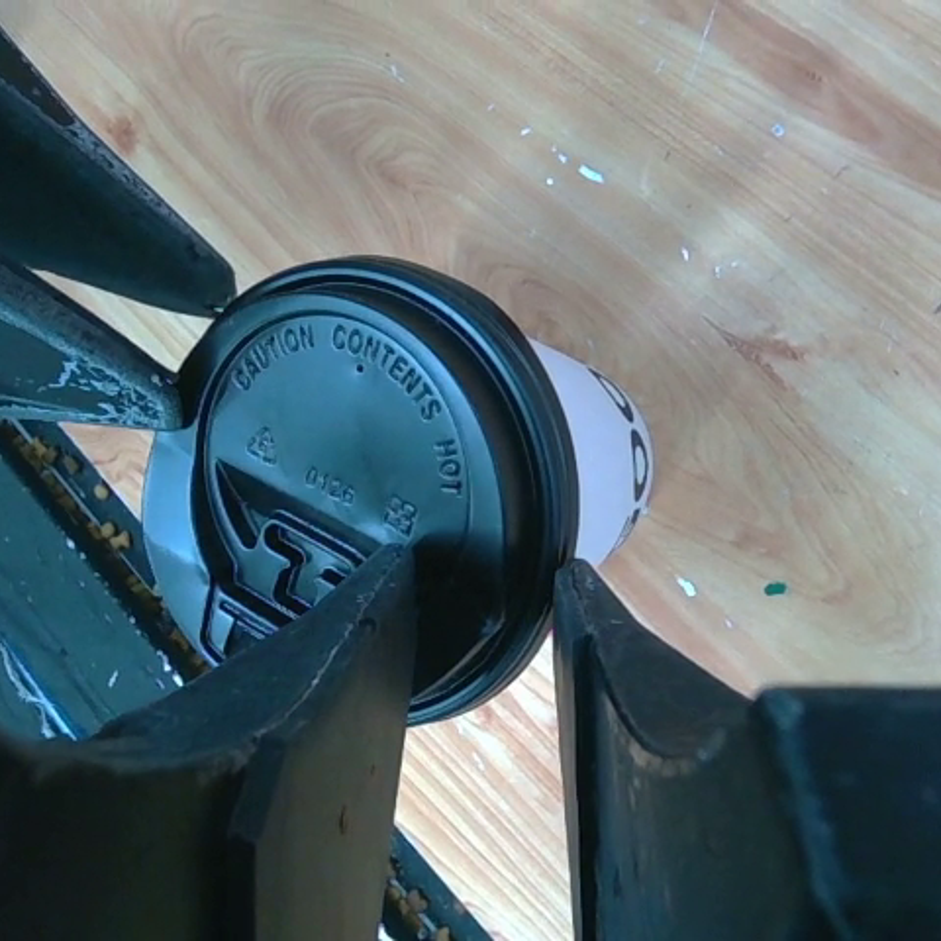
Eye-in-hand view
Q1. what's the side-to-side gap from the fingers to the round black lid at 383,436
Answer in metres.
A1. 0.017 m to the left

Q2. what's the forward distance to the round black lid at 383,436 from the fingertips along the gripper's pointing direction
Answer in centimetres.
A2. 1.6 cm

